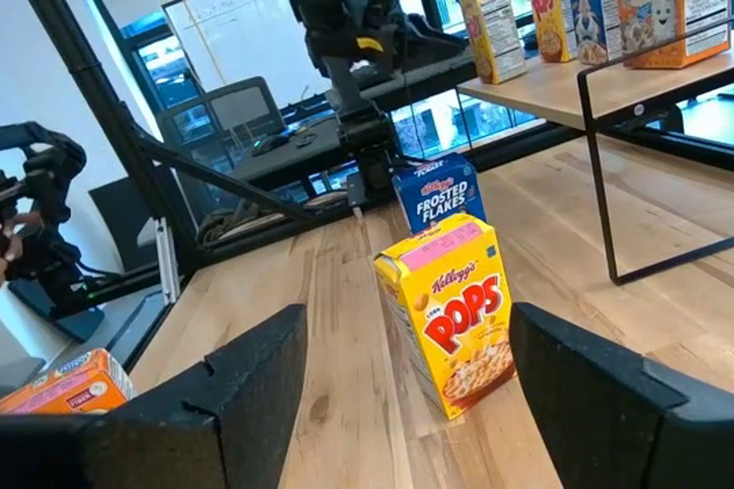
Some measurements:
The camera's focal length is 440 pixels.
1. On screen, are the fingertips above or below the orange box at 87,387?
Above.
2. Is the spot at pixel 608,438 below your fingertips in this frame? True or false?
True.
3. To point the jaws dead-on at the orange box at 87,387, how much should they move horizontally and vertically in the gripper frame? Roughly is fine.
0.19 m to the left, then 0.13 m down.
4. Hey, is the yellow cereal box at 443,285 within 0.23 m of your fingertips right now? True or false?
True.
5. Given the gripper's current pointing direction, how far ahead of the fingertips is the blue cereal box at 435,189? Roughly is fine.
About 0.31 m.
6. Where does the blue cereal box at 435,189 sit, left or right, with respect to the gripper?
Right.
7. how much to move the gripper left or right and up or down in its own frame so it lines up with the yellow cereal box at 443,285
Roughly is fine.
0.03 m to the right, then 0.06 m down.
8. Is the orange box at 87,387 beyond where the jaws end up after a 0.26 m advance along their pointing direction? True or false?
False.
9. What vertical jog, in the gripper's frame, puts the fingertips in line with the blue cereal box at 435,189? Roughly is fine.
0.04 m down.
